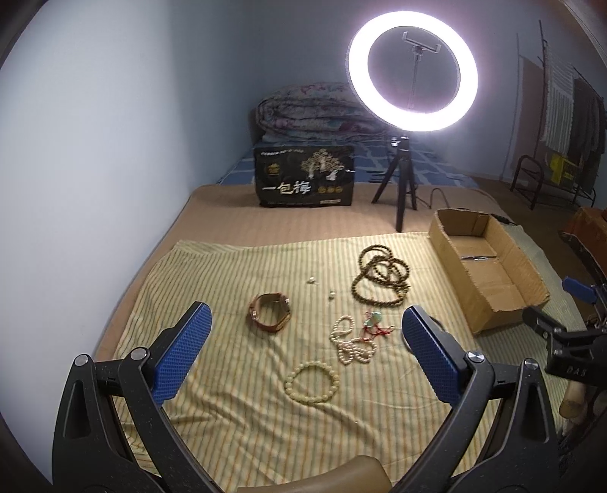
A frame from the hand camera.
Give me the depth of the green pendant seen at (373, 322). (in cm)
About 30.2 centimetres
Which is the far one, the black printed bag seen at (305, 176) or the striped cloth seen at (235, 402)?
The black printed bag
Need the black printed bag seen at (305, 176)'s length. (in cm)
About 23.7 centimetres
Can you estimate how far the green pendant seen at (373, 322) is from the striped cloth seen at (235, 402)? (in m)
About 0.210 metres
